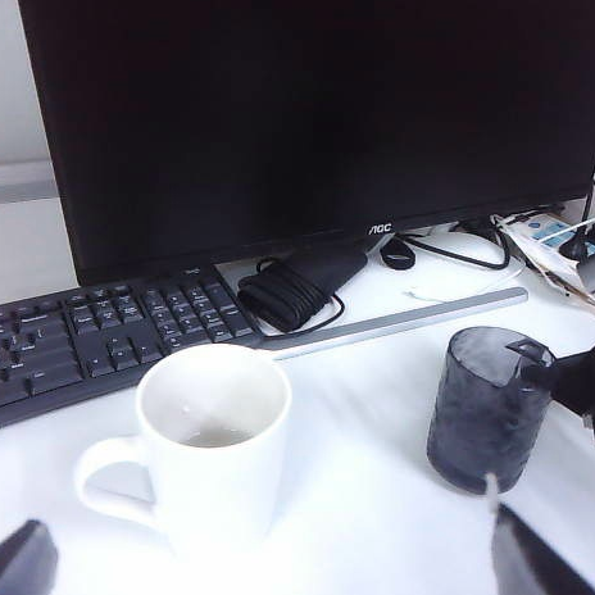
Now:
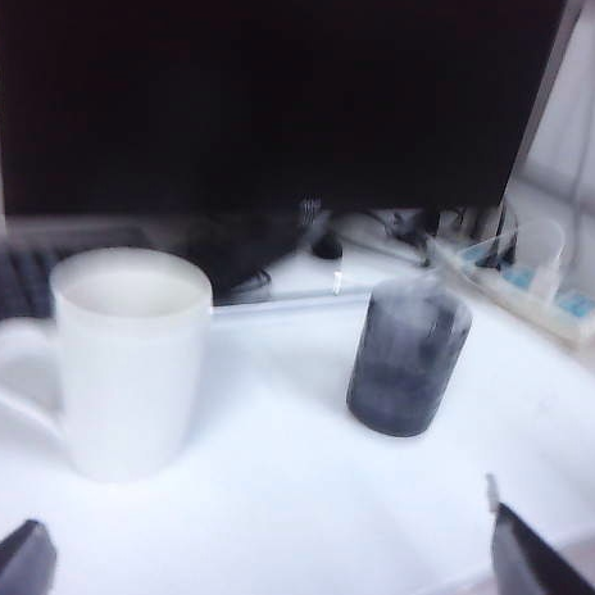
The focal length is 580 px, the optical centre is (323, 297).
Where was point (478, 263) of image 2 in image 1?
[563, 250]
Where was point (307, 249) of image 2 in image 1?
[378, 260]
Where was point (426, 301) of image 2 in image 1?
[507, 350]
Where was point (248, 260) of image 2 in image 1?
[320, 290]
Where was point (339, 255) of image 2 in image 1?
[412, 265]
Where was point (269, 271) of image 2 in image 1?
[342, 295]
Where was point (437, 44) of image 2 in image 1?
[510, 47]
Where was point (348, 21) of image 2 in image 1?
[408, 43]
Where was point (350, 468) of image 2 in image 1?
[437, 534]
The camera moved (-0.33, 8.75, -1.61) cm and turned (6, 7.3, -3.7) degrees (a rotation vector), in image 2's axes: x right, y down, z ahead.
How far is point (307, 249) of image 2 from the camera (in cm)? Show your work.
Same point in image 1: (378, 260)
Lens distortion: small
With the camera's turn undone = (378, 260) rotated by (-6, -7.3, 3.7) degrees = (304, 322)
Disparity in y = 322 - 249 = 73 px
Pixels from centre = 322 - 297 = 25 px
Depth = (focal length × move down - pixels from centre × move ahead) / disparity = (580 × 8.75 - 25 × (-1.61)) / 73 = (5075 - (-40.25)) / 73 = 5115.25 / 73 = 70.1 cm
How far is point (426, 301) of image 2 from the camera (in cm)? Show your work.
Same point in image 1: (507, 350)
Lens distortion: small
With the camera's turn undone = (507, 350) rotated by (-6, -7.3, 3.7) degrees = (425, 419)
Disparity in y = 419 - 301 = 118 px
Pixels from centre = 419 - 297 = 122 px
Depth = (focal length × move down - pixels from centre × move ahead) / disparity = (580 × 8.75 - 122 × (-1.61)) / 118 = (5075 - (-196.42)) / 118 = 5271.42 / 118 = 44.7 cm
